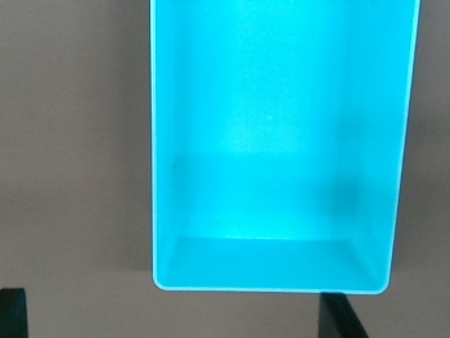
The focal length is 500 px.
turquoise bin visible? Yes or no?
yes

